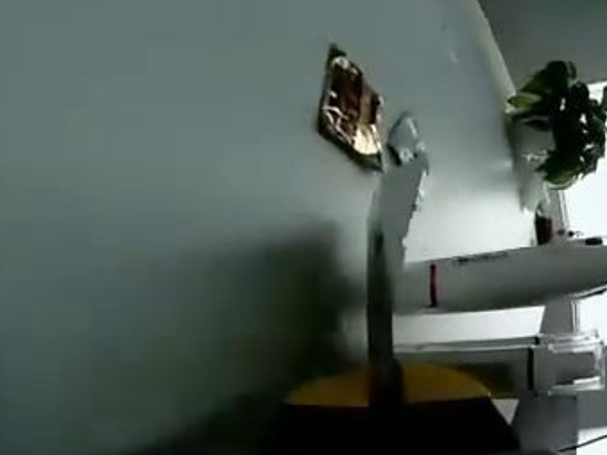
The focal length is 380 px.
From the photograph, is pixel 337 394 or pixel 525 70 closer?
pixel 337 394

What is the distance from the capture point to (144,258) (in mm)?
105

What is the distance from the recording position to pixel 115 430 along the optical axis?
8.6 cm

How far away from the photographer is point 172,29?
118 mm

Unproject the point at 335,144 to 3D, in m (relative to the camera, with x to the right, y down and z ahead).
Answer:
(0.017, -0.044, 0.196)

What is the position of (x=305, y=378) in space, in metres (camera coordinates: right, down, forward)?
(-0.001, 0.064, 0.152)

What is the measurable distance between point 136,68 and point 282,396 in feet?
0.423

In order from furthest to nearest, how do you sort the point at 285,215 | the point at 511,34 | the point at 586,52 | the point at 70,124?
1. the point at 511,34
2. the point at 586,52
3. the point at 285,215
4. the point at 70,124

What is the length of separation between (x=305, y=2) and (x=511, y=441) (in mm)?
218

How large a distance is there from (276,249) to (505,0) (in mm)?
2955

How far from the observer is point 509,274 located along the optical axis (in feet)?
0.539

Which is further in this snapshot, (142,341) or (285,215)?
(285,215)

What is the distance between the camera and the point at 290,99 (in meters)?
0.170

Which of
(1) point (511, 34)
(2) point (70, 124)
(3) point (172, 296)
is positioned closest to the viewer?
(2) point (70, 124)

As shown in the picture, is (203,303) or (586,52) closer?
(203,303)

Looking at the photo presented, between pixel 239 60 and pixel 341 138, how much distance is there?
2.83 inches

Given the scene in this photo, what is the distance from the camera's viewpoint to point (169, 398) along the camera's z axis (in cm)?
10.3

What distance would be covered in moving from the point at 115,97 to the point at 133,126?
0.011 m

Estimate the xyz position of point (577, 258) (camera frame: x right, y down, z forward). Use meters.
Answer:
(0.126, 0.018, 0.142)

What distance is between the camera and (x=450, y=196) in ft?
1.138

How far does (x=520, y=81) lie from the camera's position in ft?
6.961

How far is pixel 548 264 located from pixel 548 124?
892 millimetres

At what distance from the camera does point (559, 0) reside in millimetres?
1865
